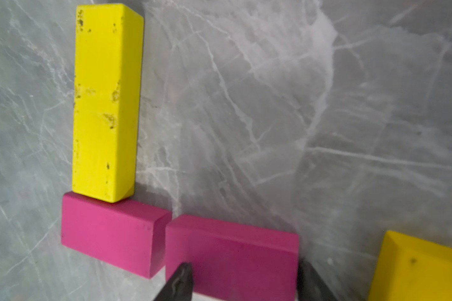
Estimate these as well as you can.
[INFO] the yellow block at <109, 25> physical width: 3.1 centimeters
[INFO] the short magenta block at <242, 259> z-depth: 8.8 centimeters
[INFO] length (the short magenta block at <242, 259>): 5.7 centimeters
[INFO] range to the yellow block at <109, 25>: 9.9 centimeters
